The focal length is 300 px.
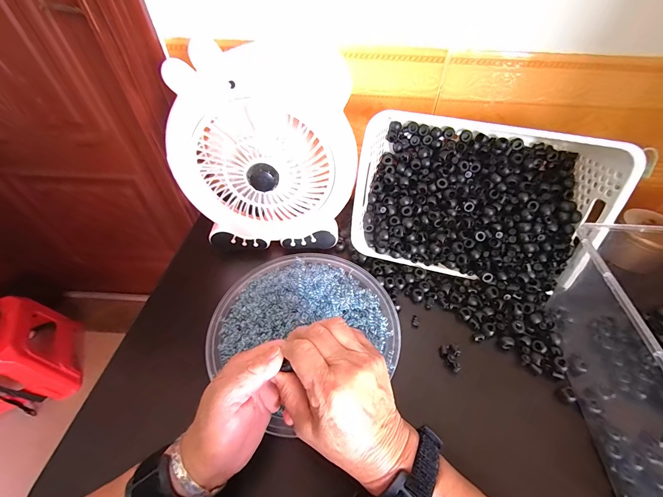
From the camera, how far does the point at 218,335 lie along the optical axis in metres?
0.383

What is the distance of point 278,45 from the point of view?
55.5 cm

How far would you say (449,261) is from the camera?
44.1cm

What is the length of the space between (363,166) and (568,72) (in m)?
0.302

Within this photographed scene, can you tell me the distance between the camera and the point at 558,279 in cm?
39.5

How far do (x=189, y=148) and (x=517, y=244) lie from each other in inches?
18.09

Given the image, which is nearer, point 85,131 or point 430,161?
point 430,161

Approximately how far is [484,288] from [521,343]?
81mm

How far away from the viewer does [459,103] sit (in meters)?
0.437

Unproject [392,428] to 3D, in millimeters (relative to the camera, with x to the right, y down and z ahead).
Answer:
(50, 145, 242)

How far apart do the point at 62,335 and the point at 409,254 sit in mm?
1369

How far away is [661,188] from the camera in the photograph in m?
0.513

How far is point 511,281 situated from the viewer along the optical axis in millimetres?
414

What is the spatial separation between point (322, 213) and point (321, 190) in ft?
0.130

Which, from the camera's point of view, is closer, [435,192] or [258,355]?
[258,355]

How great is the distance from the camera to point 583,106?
0.419 m

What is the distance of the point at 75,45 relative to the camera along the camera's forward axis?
1.928 ft

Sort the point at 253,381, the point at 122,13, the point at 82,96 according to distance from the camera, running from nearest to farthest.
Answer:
the point at 253,381 → the point at 122,13 → the point at 82,96

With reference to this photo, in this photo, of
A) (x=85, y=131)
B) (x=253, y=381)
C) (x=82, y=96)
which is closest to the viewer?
(x=253, y=381)

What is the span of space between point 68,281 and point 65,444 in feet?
4.653

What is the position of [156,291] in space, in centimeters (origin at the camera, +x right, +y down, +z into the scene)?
(-25.0, 6.1, 43.7)

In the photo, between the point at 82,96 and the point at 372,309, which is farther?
the point at 82,96

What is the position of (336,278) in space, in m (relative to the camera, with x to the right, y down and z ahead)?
(0.008, 0.044, 0.432)
